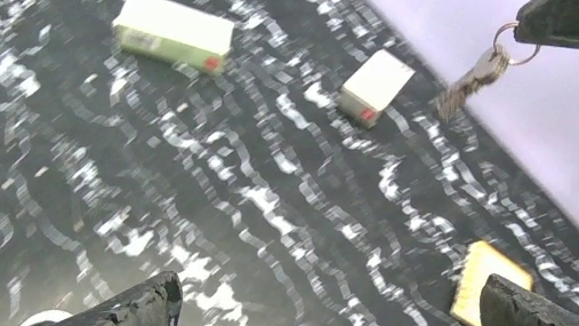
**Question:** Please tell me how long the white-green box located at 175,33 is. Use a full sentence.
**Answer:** The physical length of the white-green box located at 175,33 comes to roughly 11.7 centimeters.

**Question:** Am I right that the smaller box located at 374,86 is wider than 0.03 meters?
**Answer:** yes

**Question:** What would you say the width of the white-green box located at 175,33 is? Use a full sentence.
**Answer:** The width of the white-green box located at 175,33 is 6.6 centimeters.

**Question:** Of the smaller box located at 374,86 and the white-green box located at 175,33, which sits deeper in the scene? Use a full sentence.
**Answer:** Seen from the camera, of the smaller box located at 374,86 and the white-green box located at 175,33 the further one is the smaller box.

